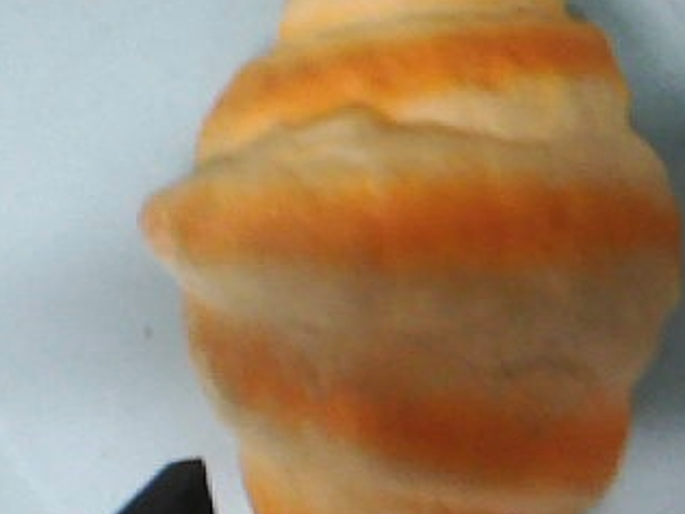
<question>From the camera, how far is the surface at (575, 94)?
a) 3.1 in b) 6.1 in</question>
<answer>b)</answer>
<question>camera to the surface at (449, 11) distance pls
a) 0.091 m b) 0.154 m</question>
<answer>b)</answer>
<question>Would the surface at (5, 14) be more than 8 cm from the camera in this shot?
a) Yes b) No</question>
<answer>a)</answer>
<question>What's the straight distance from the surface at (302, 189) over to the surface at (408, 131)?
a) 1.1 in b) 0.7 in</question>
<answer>b)</answer>
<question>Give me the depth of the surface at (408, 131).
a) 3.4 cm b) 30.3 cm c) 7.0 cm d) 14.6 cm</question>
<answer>d)</answer>
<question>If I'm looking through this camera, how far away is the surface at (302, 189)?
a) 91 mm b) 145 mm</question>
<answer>b)</answer>
